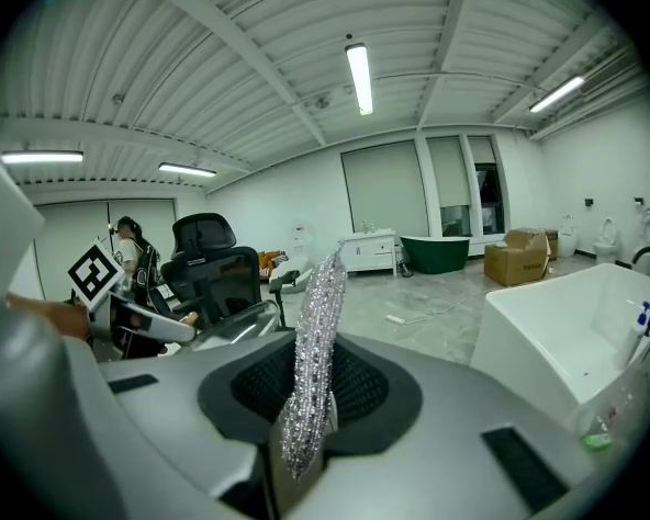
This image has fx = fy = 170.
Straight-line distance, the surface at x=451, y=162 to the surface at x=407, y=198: 1.20m.
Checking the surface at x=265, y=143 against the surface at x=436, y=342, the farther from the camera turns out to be the surface at x=265, y=143.
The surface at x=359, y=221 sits 3.37m from the camera.
